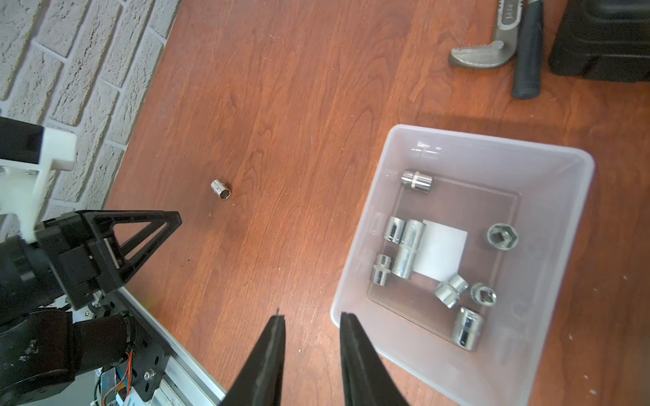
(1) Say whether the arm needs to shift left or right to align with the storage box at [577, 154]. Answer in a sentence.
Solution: Relative to the gripper, the storage box at [577, 154] is on the right.
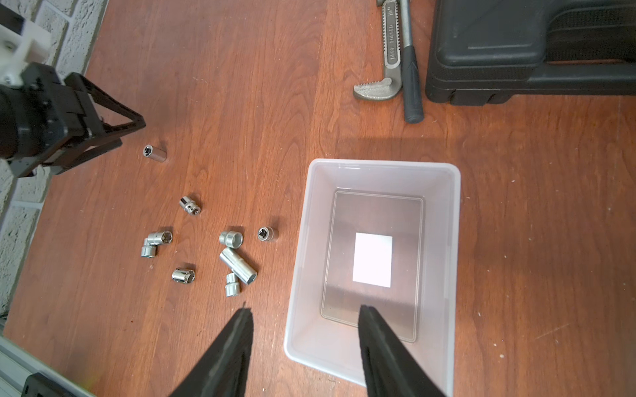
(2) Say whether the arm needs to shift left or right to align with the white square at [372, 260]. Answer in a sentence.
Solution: Relative to the gripper, the white square at [372, 260] is on the right.
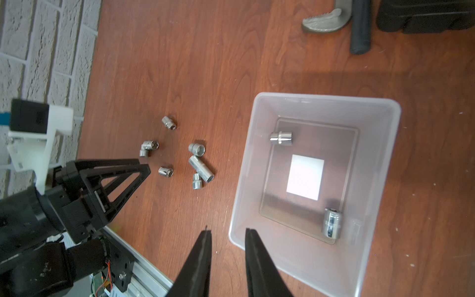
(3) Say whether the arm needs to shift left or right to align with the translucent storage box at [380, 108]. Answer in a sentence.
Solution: Relative to the gripper, the translucent storage box at [380, 108] is on the right.
